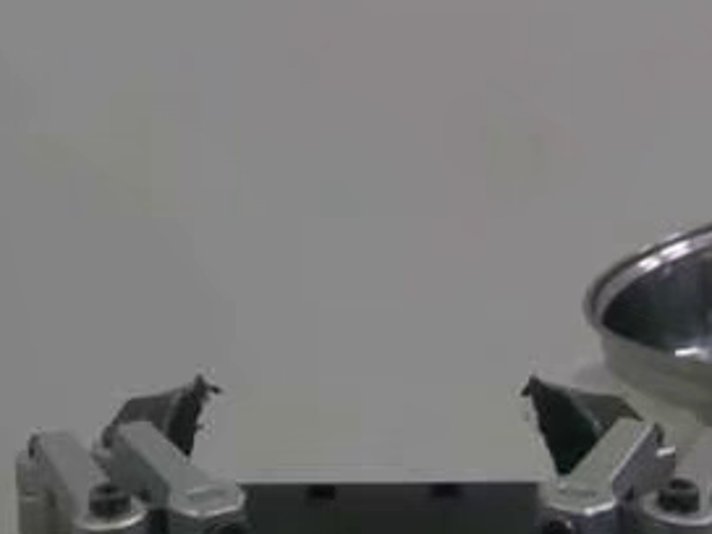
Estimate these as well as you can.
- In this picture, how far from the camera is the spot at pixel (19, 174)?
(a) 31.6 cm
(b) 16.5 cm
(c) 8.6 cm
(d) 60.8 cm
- d
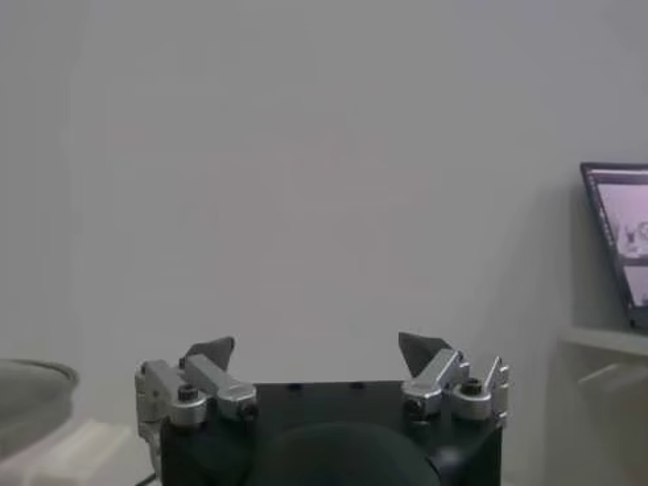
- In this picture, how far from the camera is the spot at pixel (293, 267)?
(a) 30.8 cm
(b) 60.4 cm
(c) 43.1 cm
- b
